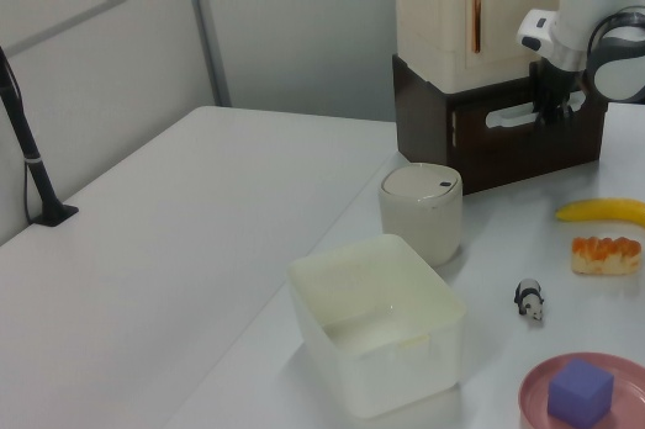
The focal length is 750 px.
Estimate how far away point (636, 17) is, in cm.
107.9
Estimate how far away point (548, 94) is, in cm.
129.7
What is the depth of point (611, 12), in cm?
110.6
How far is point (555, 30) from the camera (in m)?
1.173
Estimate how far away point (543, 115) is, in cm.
135.9
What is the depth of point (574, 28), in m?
1.140
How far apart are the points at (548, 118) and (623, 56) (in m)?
0.289
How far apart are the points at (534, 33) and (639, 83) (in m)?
0.216
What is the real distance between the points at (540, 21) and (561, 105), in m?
0.151
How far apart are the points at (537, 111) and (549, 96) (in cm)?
8.2
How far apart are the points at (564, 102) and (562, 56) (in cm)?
11.3
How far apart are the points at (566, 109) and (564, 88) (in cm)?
4.3
